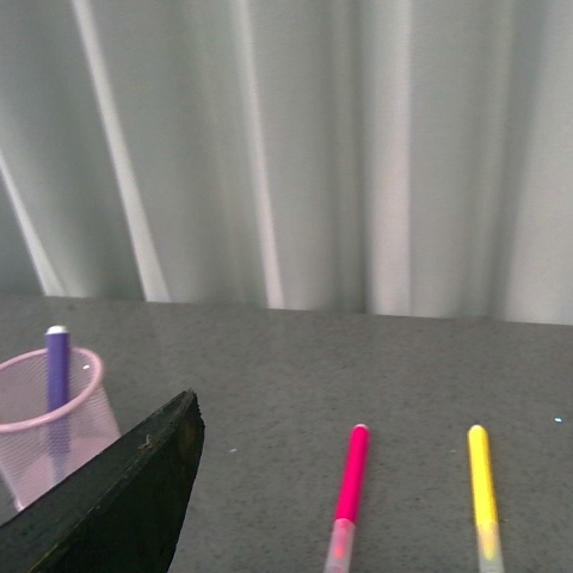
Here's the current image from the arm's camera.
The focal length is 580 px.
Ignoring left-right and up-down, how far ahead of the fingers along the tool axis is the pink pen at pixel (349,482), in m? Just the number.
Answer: 0.213
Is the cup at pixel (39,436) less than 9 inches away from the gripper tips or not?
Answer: nope
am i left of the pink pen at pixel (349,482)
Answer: nope
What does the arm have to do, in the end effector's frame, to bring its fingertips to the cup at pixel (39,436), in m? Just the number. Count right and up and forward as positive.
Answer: (-0.216, -0.188, 0.179)
